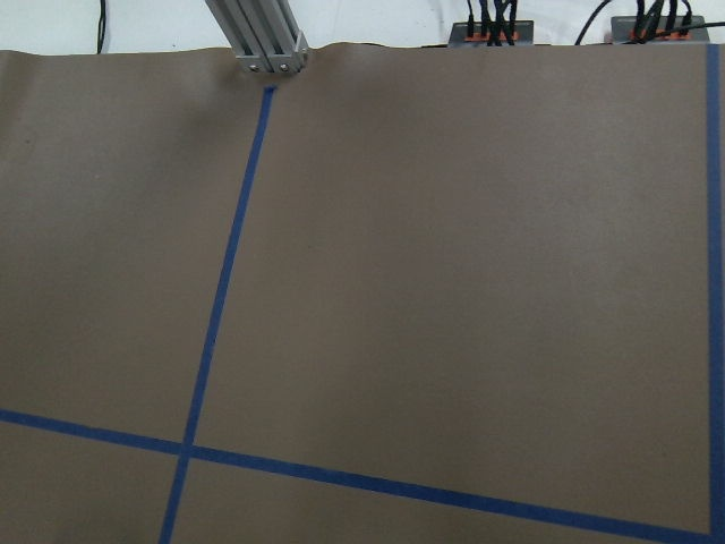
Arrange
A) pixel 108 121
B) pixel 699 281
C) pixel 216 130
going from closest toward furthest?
pixel 699 281
pixel 216 130
pixel 108 121

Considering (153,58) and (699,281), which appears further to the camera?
(153,58)

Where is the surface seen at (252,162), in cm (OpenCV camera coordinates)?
(-10.8, -10.4, 50.8)

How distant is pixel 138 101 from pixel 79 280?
0.665ft

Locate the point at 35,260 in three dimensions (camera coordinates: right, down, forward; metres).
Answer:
(-0.330, -0.010, 0.526)

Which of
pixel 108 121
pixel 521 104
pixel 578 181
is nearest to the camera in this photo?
pixel 578 181

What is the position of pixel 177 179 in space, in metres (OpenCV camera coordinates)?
(-0.185, -0.090, 0.520)

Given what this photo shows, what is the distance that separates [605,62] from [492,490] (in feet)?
1.229

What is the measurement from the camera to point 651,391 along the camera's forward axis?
0.377 m

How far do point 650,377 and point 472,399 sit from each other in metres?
0.128

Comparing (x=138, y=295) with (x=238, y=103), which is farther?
(x=238, y=103)

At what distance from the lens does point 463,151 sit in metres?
0.466

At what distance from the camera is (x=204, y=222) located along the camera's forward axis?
0.498 m

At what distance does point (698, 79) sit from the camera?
0.441 metres

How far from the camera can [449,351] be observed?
41.5 cm

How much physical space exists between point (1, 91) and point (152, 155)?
23.9 centimetres

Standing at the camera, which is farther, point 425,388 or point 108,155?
point 108,155

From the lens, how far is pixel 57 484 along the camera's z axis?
44.8cm

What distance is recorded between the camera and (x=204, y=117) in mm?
537

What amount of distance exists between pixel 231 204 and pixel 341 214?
4.33 inches

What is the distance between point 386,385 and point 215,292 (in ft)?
0.582

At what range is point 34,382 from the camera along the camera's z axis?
1.586ft

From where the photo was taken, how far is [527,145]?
1.492 feet
